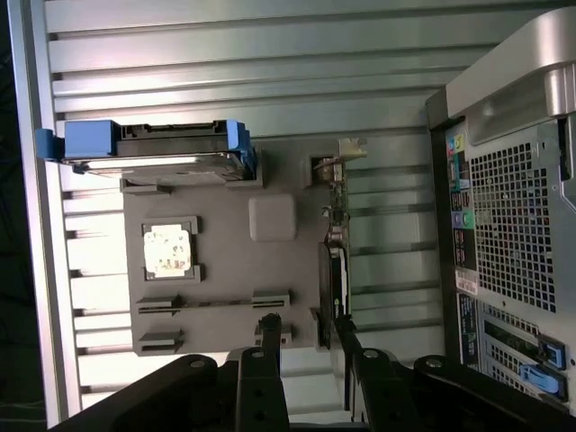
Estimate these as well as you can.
How far is the surface at column 328, row 306 away from the surface at column 223, row 407?
A: 7.8 inches
B: 3.9 inches
Answer: A
How far is the surface at column 271, row 248 away from the surface at column 121, row 131?
A: 3.7 inches
B: 7.4 inches
Answer: B
How far is the surface at column 110, row 358 away from the surface at column 42, row 175?
A: 0.8 inches
B: 1.7 inches
C: 3.6 inches
D: 7.9 inches
Answer: D
Camera-to-surface at column 42, row 175 range?
A: 24.4 inches
B: 14.1 inches
C: 42.3 inches
Answer: B
Let me know the depth of the surface at column 37, row 136.
A: 0.8 inches
B: 1.7 inches
C: 7.4 inches
D: 3.6 inches
Answer: C
